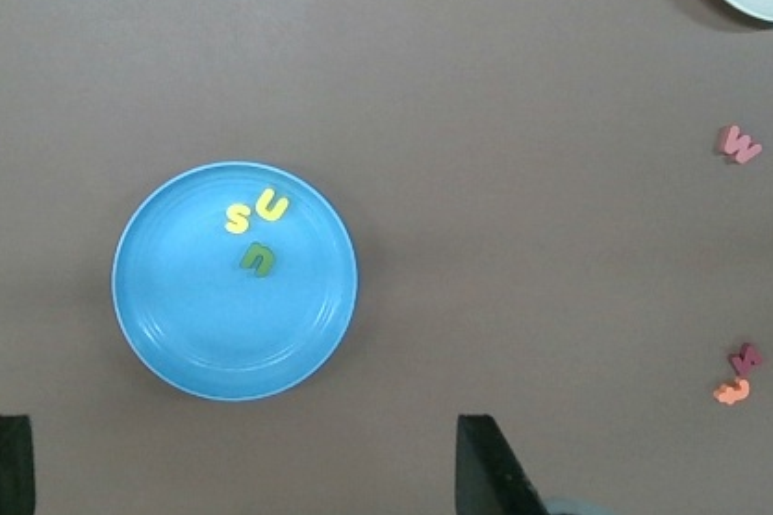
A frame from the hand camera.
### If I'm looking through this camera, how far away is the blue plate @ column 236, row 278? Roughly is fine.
24in or so.

